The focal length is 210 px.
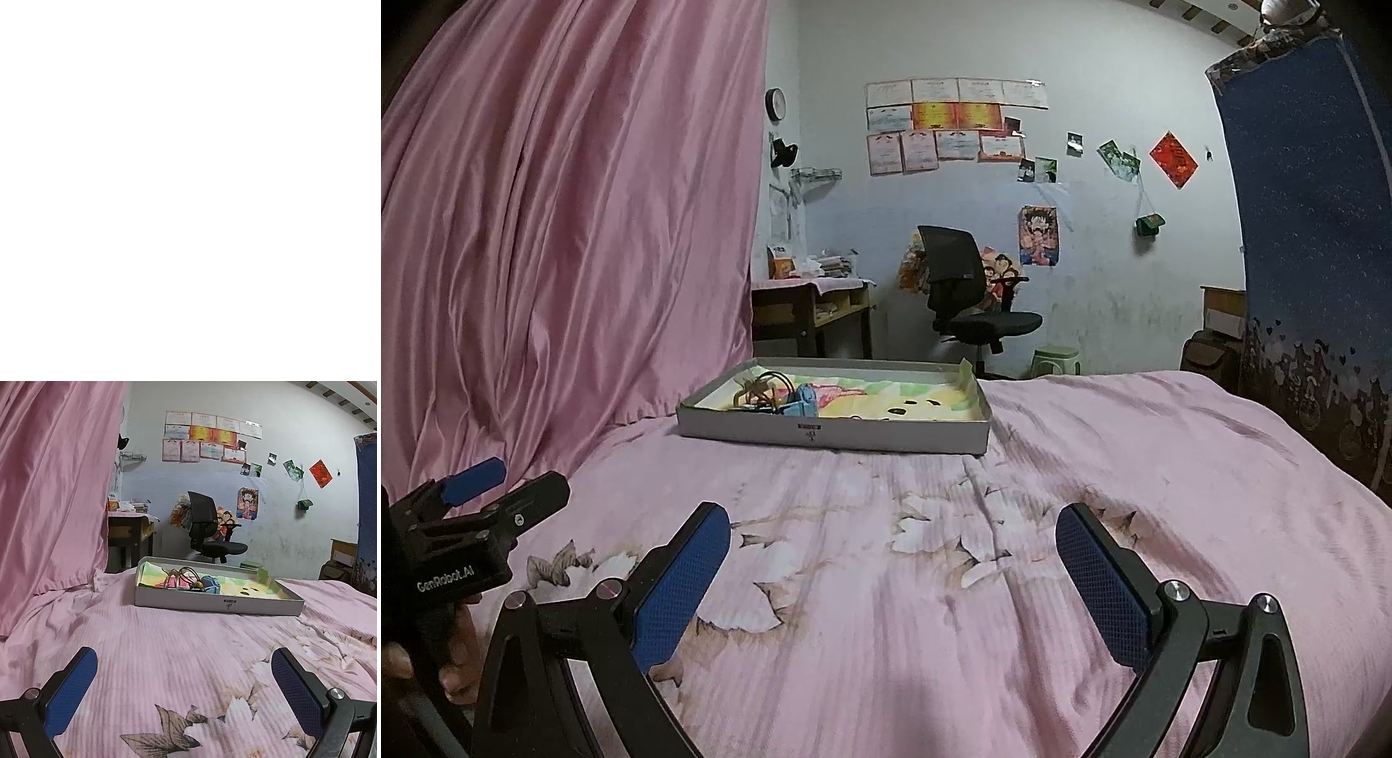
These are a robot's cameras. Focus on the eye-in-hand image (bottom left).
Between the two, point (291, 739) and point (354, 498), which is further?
point (354, 498)

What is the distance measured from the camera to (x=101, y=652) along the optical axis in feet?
0.65

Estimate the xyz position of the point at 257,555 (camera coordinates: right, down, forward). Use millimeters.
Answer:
(832, -174, 2436)

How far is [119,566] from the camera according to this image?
2212mm

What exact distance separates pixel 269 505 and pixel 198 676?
98.29 inches

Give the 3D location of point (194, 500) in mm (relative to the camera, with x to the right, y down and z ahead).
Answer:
(60, -659, 1944)

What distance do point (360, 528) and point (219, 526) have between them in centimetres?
148.8

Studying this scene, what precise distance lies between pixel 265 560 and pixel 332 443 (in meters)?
2.19

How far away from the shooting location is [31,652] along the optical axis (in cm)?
29.1

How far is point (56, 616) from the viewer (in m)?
0.50

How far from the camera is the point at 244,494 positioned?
2.26 metres

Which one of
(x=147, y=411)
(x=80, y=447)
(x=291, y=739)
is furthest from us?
(x=147, y=411)

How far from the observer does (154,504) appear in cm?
220.3

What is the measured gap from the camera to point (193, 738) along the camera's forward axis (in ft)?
0.36

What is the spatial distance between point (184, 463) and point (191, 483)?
0.25m

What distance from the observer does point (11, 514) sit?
0.38 metres

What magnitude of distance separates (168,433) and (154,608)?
2.35 metres

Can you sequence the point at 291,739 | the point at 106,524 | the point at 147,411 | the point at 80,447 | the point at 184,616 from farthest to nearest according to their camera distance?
the point at 147,411 > the point at 106,524 > the point at 80,447 > the point at 184,616 > the point at 291,739

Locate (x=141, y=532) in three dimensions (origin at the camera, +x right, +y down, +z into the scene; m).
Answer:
(-0.259, -0.204, 1.118)

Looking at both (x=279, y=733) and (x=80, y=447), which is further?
(x=80, y=447)

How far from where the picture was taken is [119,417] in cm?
107.4

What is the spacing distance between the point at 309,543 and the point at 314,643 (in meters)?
2.63

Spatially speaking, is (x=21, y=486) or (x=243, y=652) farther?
(x=21, y=486)
